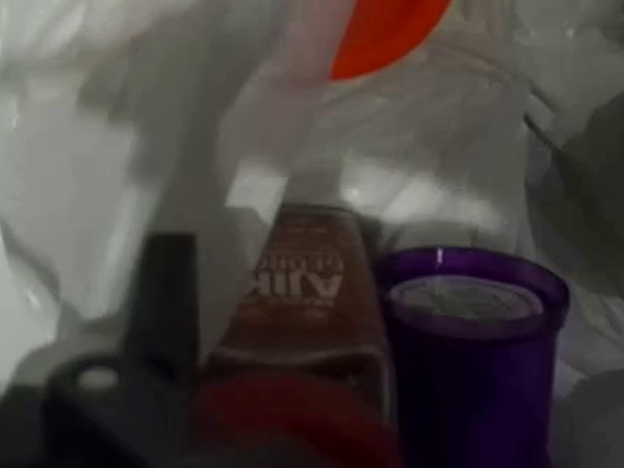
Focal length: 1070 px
How far do you reckon the spot at pixel (561, 302) is from the purple cup at (472, 380) (inches)? Just the number.
1.4
Estimate the camera's range to the spot at pixel (561, 302). Give it in inches. Just the number.
10.1
Taking 20 inches as the threshold, is the red-lidded brown bottle at (306, 288) beyond it from the camera? Write 1 for yes and 0 for no.
0
The spot at pixel (116, 405) and the red-lidded brown bottle at (306, 288): distance (inches)? Just the number.
4.3
Has the spot at pixel (269, 271) got more than 13 inches of space between it and the camera? Write 1 for yes and 0 for no.
0
How far is the spot at pixel (367, 38) from where the picture was taken (inches)? Just the number.
7.8
Is it the spot at pixel (529, 398) or the spot at pixel (116, 405) that's closer to the camera?
spot at pixel (116, 405)
